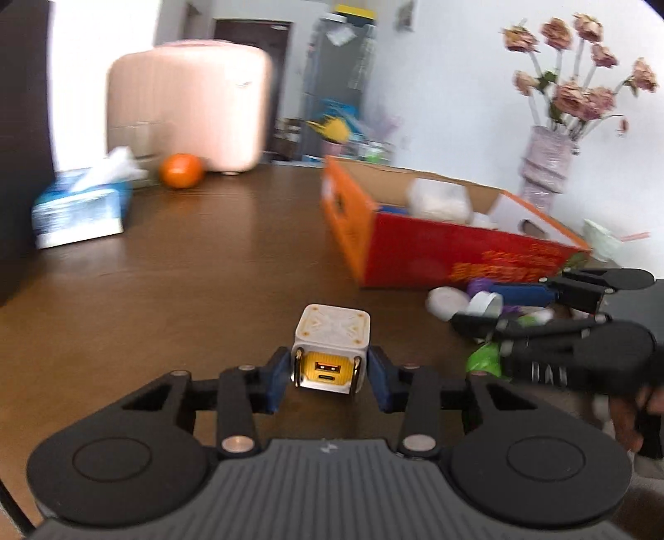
Ranking the brown table at (187, 283) and pixel (272, 135) by depth, the farther comes out as pixel (272, 135).
The scene depth at pixel (219, 55) is 38 centimeters.
Pixel (537, 206) is at a depth of 64 centimeters.
The scene depth at pixel (274, 44) is 352 centimeters.
The 3D distance between pixel (553, 168) and the brown table at (187, 283) comes to 78 centimeters.
The camera is separated from pixel (553, 168) by 57 centimeters.
The distance from pixel (272, 135) to pixel (274, 44) is 146 centimeters.
